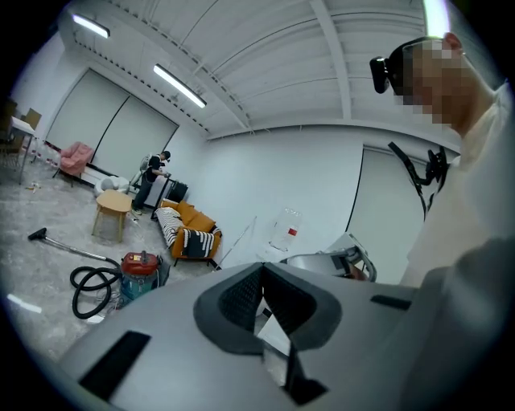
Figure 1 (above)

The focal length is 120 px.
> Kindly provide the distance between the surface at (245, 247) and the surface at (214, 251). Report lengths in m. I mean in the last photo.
0.59 meters
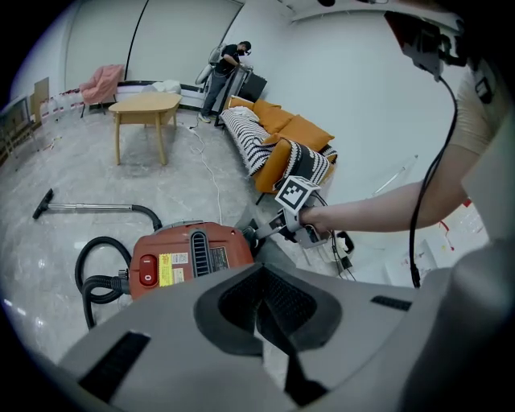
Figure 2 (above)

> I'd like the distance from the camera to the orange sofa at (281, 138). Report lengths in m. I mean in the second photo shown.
0.73 meters
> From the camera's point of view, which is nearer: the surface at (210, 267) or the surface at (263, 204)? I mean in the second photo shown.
The surface at (210, 267)
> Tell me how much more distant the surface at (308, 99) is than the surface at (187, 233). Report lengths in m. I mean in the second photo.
0.94 meters
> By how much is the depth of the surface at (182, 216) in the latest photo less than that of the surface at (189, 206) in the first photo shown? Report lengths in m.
1.77 meters
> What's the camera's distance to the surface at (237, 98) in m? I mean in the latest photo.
1.41 meters
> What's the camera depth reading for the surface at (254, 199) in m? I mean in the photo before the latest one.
1.84 meters
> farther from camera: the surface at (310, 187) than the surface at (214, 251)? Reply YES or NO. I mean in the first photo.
NO
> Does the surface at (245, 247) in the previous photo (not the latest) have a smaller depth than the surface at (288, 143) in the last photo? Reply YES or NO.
NO
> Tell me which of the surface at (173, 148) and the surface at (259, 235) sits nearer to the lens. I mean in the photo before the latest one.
The surface at (259, 235)
